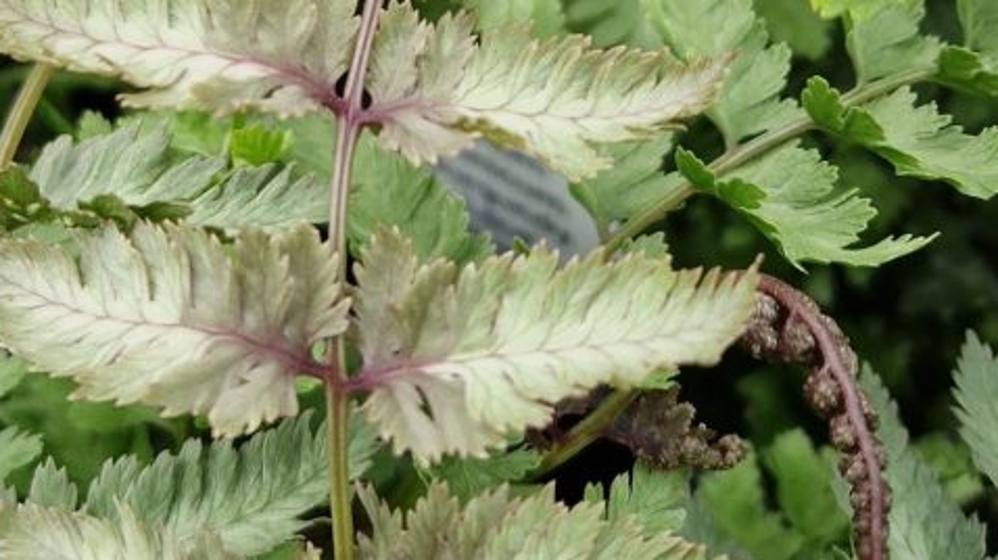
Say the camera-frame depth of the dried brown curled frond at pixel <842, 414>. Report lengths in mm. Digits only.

361

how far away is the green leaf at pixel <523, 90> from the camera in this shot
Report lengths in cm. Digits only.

34.0

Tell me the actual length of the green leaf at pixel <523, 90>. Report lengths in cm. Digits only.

4.8

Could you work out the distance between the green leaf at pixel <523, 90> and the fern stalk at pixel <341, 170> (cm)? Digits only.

3.0

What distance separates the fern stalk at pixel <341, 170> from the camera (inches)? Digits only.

13.7

